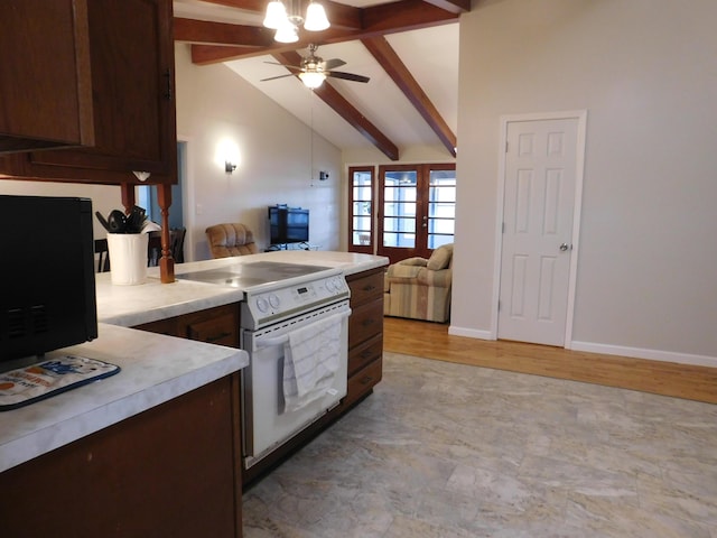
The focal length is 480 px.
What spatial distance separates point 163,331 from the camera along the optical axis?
1.70m

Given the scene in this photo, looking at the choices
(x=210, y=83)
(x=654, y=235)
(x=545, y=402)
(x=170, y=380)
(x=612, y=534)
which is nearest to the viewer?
(x=170, y=380)

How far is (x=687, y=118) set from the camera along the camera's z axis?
3850 mm

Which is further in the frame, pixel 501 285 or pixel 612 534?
pixel 501 285

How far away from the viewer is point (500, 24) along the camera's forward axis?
4.38 m

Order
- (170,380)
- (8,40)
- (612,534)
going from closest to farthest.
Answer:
(8,40)
(170,380)
(612,534)

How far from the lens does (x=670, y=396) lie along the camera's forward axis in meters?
3.31

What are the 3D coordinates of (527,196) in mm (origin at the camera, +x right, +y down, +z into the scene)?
(1555, -666, 4449)

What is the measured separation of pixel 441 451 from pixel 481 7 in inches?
154

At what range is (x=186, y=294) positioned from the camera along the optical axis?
192cm

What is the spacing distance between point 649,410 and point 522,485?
138cm

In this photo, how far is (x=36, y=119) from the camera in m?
0.80

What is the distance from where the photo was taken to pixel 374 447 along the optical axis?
2568 mm

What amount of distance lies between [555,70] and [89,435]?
4487 millimetres

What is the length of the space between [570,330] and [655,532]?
8.61 feet

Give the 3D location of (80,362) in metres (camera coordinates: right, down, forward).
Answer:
(-0.62, 0.21, 1.07)

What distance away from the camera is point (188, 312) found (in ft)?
5.87

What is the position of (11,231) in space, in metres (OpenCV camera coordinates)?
(-0.65, -0.07, 0.91)

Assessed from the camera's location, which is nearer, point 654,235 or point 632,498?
point 632,498

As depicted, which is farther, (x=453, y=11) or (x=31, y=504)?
(x=453, y=11)

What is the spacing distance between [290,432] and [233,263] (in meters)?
1.08

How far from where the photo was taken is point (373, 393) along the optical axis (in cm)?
329

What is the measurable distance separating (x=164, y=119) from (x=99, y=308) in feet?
2.45
